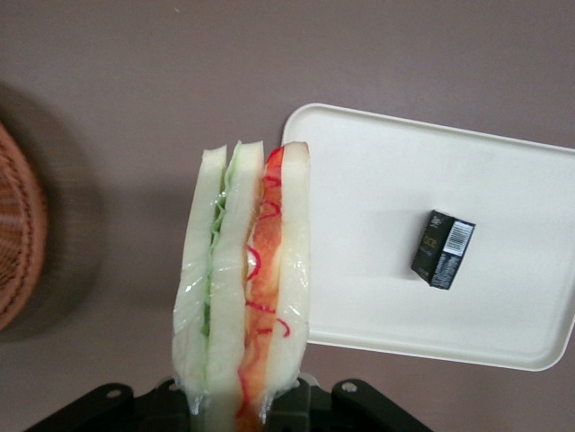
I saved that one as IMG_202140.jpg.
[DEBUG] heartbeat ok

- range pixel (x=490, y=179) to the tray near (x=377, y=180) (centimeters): 13
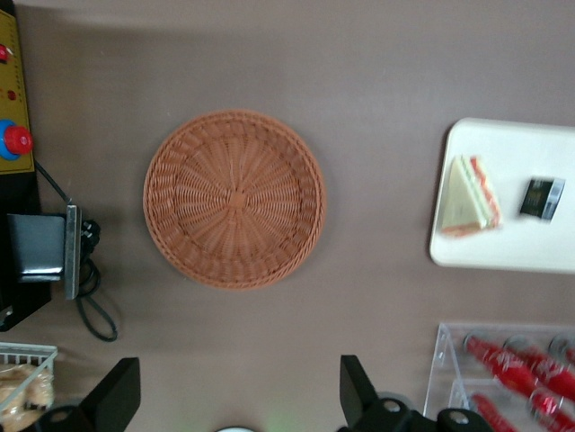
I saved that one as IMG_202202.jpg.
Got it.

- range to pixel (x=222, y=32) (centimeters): 56
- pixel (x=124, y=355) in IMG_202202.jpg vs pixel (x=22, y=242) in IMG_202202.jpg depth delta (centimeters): 13
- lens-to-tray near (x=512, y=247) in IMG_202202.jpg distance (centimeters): 67
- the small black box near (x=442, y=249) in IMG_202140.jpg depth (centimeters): 35
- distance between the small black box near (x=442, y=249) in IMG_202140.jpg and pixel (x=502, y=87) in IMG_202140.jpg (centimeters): 19
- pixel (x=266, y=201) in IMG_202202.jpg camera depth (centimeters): 60
